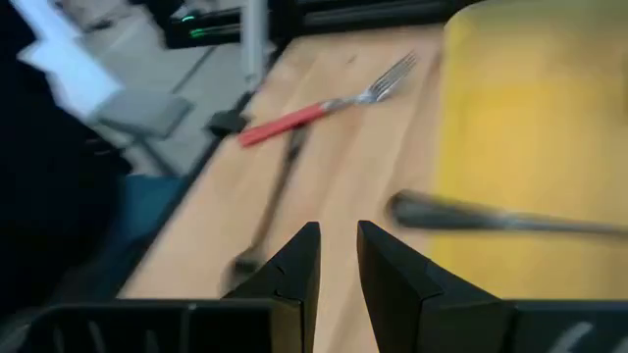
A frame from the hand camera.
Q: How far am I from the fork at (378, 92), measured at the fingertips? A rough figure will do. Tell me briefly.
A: 0.23 m away.
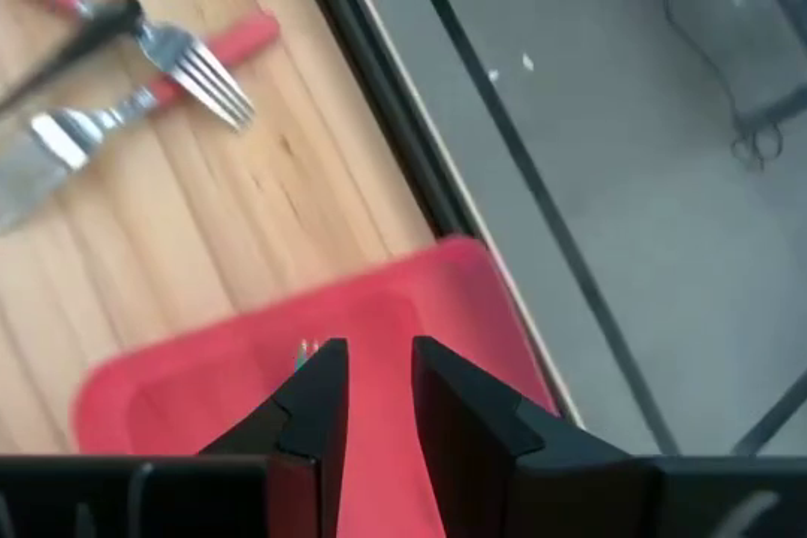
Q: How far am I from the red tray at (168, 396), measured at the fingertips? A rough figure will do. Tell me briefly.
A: 0.15 m away.
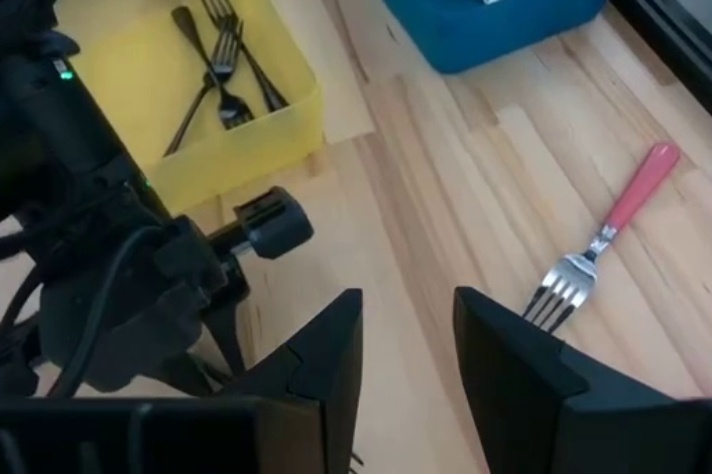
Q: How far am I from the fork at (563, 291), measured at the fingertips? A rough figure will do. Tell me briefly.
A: 0.20 m away.
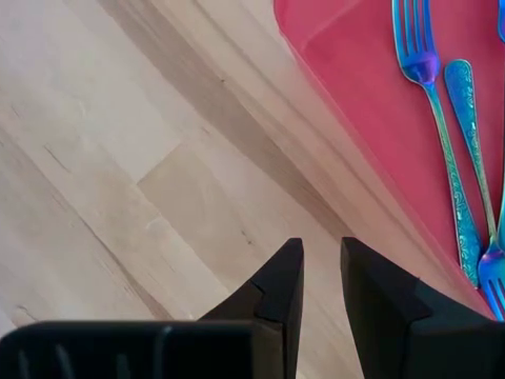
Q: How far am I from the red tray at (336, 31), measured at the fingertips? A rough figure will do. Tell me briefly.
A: 0.17 m away.
